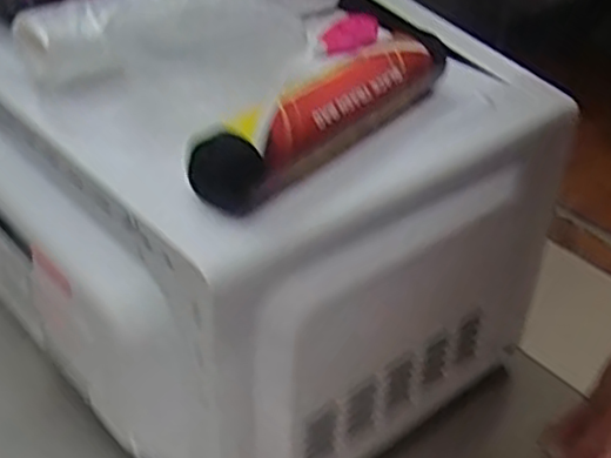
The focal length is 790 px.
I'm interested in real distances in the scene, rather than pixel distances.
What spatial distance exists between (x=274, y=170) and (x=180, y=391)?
130 millimetres

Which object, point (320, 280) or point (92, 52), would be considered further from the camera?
point (92, 52)

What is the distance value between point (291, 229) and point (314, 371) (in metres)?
0.086

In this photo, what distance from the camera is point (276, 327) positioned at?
1.315ft

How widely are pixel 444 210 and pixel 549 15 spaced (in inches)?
80.24

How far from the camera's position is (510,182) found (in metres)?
0.487

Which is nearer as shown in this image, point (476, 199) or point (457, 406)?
point (476, 199)

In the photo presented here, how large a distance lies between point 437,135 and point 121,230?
0.192 m

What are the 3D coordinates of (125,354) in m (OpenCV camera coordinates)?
(-0.099, 0.069, 0.441)

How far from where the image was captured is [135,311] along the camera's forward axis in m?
0.436

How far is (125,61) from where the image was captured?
0.476m

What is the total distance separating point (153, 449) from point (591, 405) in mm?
322

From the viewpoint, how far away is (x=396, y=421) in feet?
1.764

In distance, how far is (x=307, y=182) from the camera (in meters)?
0.419

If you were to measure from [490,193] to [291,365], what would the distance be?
0.530 feet

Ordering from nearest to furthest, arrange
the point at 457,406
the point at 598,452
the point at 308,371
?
the point at 308,371
the point at 598,452
the point at 457,406

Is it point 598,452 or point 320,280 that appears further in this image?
point 598,452

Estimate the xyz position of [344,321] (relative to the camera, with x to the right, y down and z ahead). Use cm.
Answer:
(2.1, 5.0, 43.3)

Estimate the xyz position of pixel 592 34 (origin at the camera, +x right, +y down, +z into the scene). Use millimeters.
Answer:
(865, -586, 2359)

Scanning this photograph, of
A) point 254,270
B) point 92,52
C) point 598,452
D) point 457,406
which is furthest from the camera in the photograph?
point 457,406

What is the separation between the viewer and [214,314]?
1.220 feet

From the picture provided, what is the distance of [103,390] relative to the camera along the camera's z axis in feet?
1.500

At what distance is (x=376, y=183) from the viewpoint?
437mm
